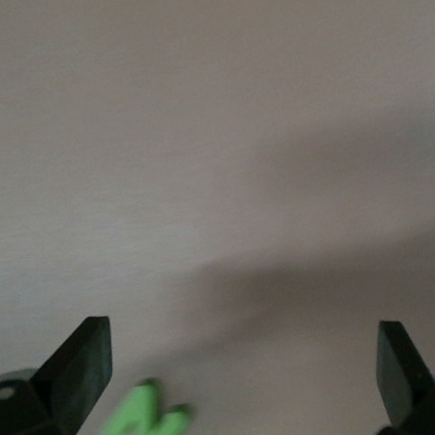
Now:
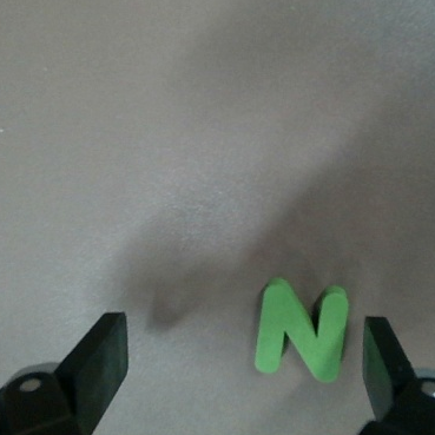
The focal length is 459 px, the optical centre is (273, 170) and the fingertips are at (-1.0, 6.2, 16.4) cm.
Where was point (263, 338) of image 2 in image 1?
[113, 418]
